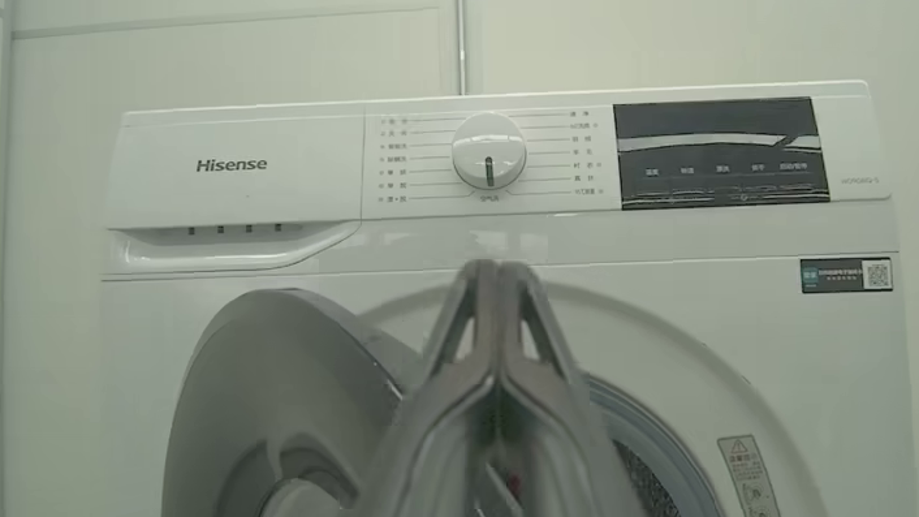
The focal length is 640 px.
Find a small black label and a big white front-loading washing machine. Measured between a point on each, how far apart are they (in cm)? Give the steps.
Small black label: at (833, 275), depth ≈ 41.4 cm
Big white front-loading washing machine: at (689, 203), depth ≈ 42.2 cm
Difference across the image ≈ 10.2 cm
Depth difference = 42.2 − 41.4 = 0.8 cm
Distance = √(difference across the image² + depth difference²) = √(10.2² + 0.8²) = 10.2 cm
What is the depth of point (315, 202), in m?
0.43
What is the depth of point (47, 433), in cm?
91.5
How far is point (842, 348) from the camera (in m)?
0.41
